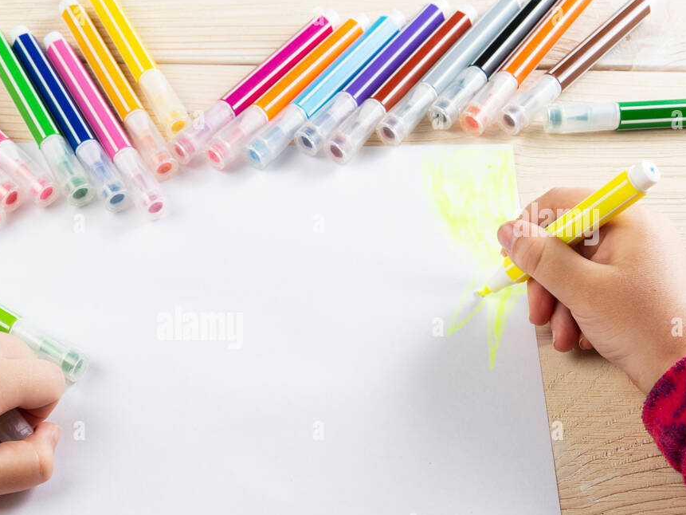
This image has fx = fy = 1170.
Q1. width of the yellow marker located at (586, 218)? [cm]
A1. 1 cm

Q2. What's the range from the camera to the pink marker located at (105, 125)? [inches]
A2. 21 in

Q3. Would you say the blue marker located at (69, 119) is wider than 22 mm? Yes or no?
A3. no

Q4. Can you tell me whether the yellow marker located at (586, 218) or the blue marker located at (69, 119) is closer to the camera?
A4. the yellow marker

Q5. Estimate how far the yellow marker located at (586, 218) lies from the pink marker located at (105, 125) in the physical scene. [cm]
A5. 21 cm

